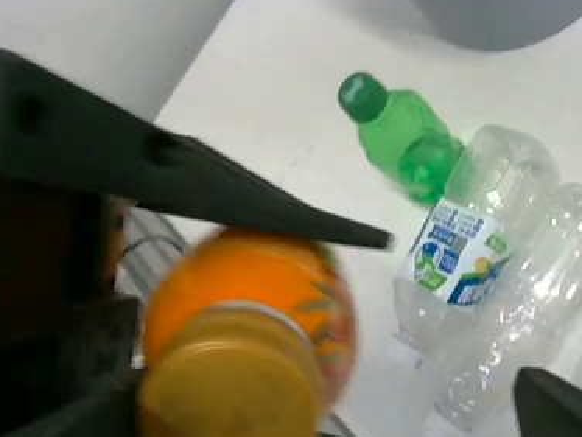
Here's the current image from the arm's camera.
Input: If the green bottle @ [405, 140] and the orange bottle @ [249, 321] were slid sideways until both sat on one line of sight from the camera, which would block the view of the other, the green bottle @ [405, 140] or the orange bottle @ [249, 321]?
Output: the orange bottle
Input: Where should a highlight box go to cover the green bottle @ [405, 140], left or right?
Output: right
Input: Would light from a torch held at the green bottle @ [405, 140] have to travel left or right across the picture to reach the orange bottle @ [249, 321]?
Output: left
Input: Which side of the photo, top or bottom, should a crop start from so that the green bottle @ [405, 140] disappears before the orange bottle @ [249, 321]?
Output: top
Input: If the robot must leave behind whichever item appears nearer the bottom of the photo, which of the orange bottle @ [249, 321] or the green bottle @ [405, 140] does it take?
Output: the green bottle
